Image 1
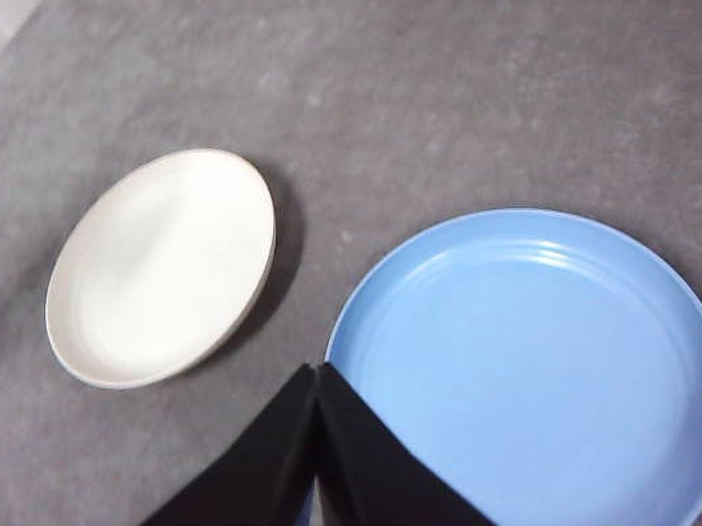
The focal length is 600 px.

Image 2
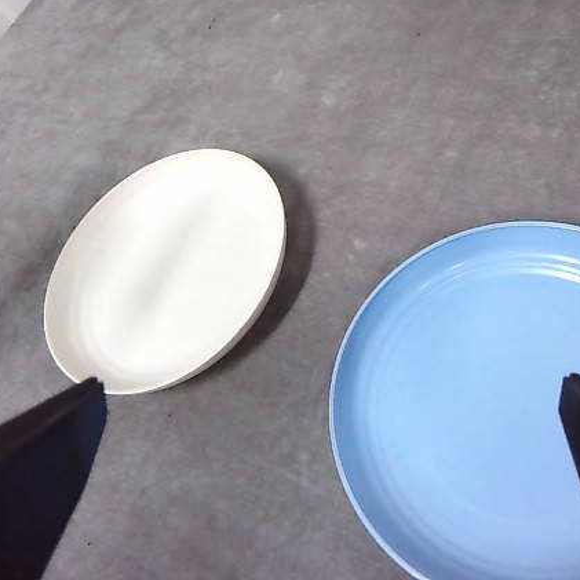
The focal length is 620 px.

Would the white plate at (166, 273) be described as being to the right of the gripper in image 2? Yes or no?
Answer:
No.
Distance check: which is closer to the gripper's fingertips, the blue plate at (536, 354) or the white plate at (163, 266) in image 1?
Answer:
blue plate
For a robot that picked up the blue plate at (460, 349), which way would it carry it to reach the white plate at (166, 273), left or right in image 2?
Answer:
left
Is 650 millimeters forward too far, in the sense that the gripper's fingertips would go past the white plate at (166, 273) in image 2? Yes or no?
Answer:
Yes.
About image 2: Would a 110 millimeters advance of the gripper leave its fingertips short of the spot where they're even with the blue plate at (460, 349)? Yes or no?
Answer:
Yes.
